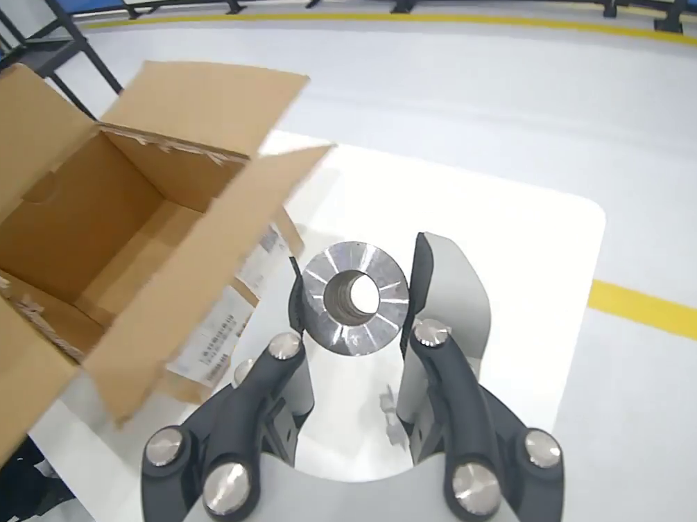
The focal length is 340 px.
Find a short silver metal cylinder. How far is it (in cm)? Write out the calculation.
Pixel: (336, 322)
Edges: (353, 241), (358, 355)
Apparent span = √((358 − 353)² + (355 − 241)²) = 114 px
Physical span ≈ 3.8 cm
Distance from the camera = focal length × physical span / apparent span = 340 × 3.8 / 114 = 11.3 cm
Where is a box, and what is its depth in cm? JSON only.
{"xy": [117, 233], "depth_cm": 52.6}
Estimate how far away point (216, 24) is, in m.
2.547
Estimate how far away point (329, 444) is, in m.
0.346
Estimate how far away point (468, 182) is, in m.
0.474
